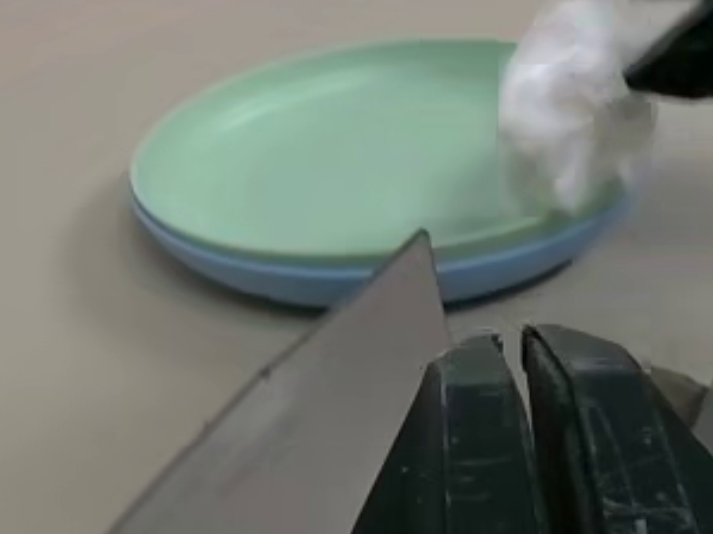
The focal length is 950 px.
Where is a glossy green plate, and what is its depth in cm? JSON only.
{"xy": [318, 158], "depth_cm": 37.0}
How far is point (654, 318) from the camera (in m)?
0.27
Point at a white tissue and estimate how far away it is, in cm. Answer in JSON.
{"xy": [573, 129], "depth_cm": 25.9}
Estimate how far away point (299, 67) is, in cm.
40.6
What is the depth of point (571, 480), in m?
0.07
